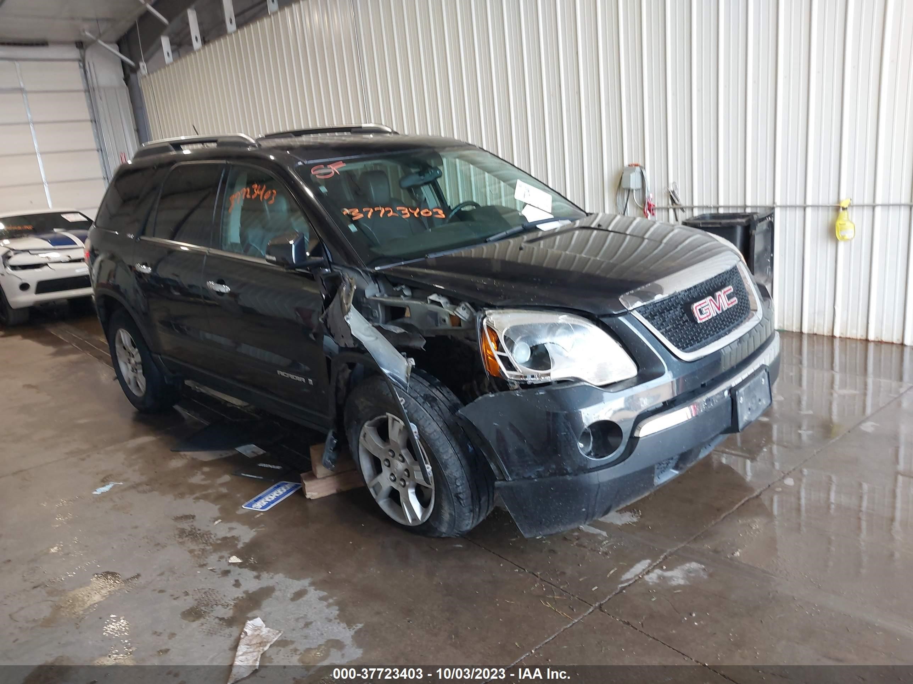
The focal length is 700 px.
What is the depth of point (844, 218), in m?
4.961
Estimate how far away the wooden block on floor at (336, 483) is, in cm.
354.5
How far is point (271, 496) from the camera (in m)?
3.621
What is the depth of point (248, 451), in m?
4.254
